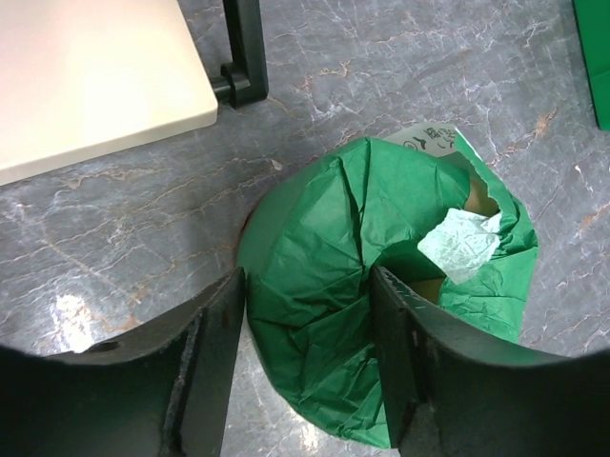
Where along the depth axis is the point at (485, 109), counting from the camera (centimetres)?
30.6
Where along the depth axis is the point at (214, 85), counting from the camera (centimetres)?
21.2
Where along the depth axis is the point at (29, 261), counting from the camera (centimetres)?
19.4
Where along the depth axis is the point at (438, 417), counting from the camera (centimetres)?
7.2
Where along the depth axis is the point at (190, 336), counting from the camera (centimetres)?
8.4
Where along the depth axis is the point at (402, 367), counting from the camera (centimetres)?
9.9
